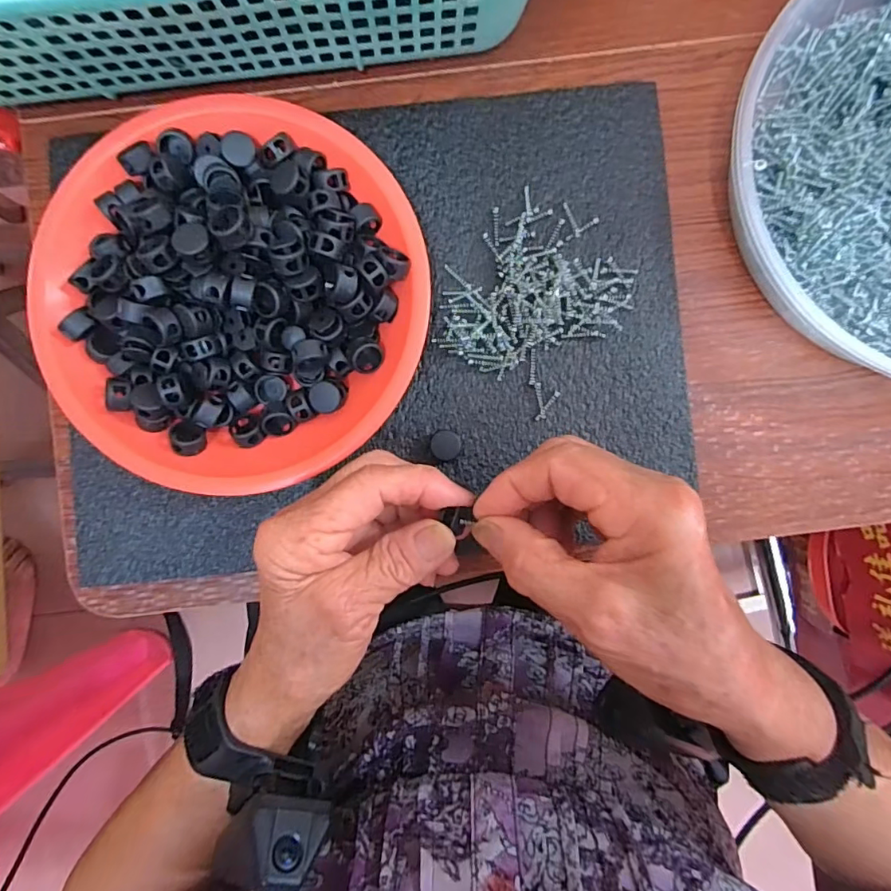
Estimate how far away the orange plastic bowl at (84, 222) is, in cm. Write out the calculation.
Endpoints: (27, 296), (430, 296)
Physical span: about 20.1 cm
Span in the image = 430 - 27 = 403 px
Focal length: about 510 px
Depth = focal length * physical span / span in the image = 510 * 20.1 / 403 = 25.4 cm
